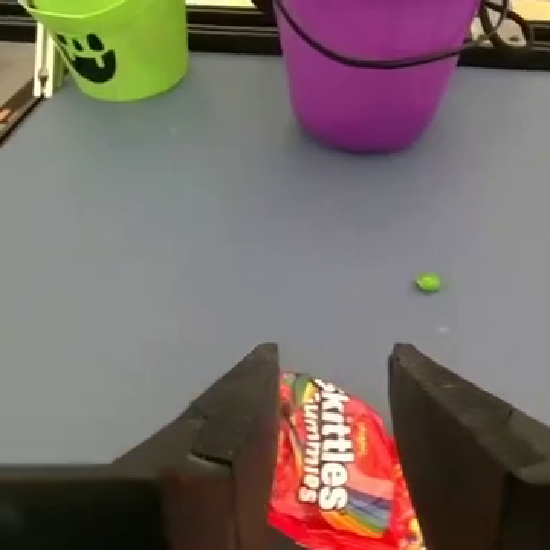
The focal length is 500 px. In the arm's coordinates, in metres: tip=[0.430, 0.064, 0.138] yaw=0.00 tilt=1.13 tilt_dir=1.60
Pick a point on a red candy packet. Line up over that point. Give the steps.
Red candy packet: at (341, 509)
Spot straight below the gripper: (336, 531)
Error right in the picture ≈ 0.003 m
Error up in the picture ≈ 0.008 m
Picture right, in the arm's axes = (cos(yaw), sin(yaw)) = (cos(0.00), sin(0.00)) = (1.000, 0.000)
Picture up, in the arm's axes = (-sin(yaw), cos(yaw)) = (0.000, 1.000)
Move = error right × picture right + error up × picture up = 0.003 × (1.000, 0.000) + 0.008 × (0.000, 1.000) = (0.003, 0.008) m
Target = tip + move = (0.430, 0.064) + (0.003, 0.008) = (0.433, 0.072) m
Length of the move = √(0.003² + 0.008²) = 0.009 m
Lined up before the move (within 0.02 m)? 0.009 < 0.02, so yes
